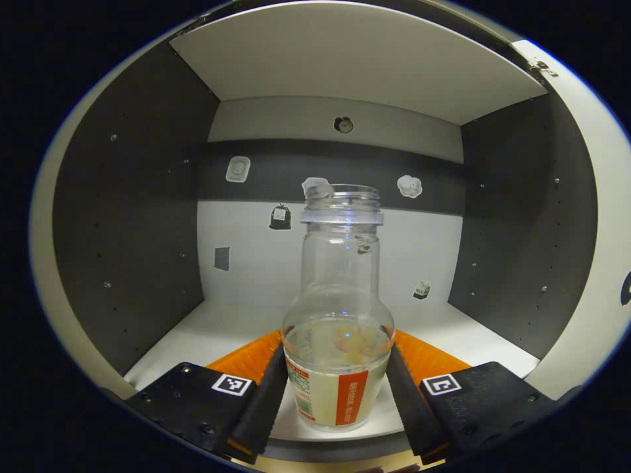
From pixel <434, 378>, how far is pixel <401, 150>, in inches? 14.4
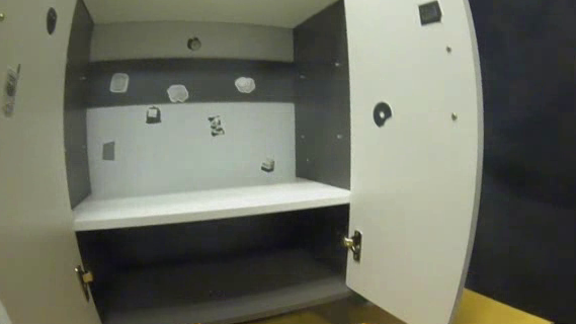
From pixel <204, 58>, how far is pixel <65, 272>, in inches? 23.2
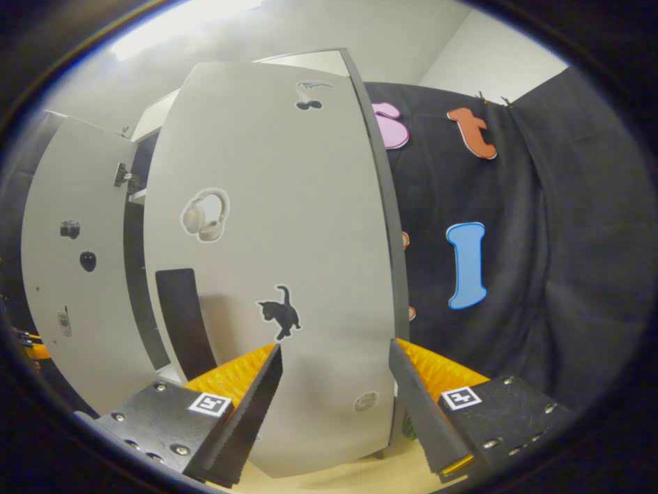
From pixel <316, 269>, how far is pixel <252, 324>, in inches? 3.4
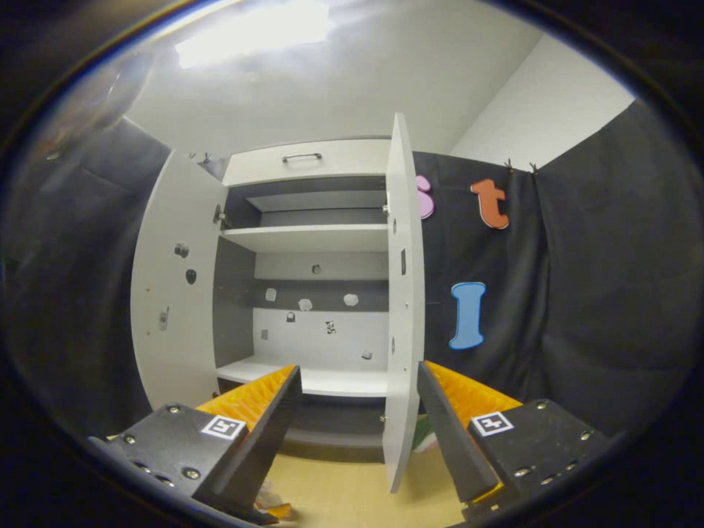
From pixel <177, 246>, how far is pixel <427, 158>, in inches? 43.1
